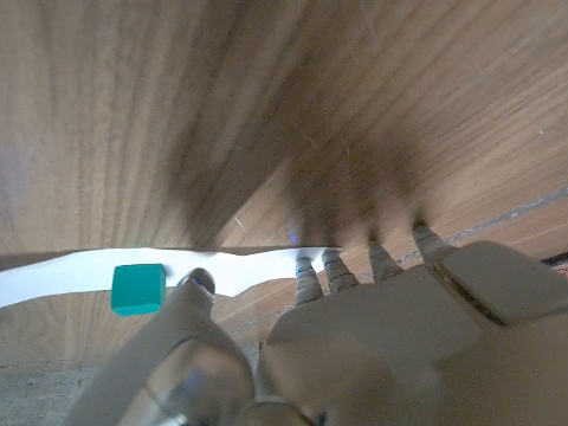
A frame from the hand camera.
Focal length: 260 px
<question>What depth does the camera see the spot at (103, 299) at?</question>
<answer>0.241 m</answer>
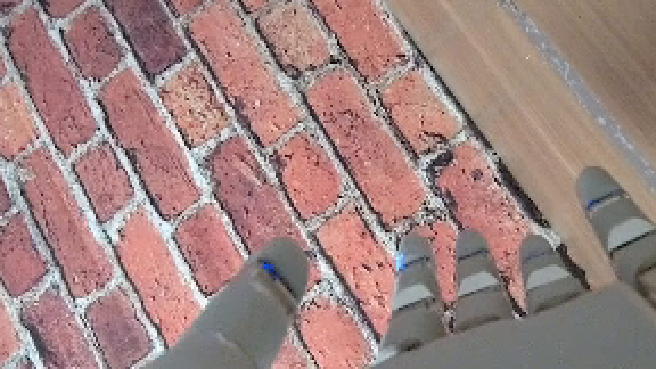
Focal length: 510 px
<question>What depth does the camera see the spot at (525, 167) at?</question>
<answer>0.442 m</answer>
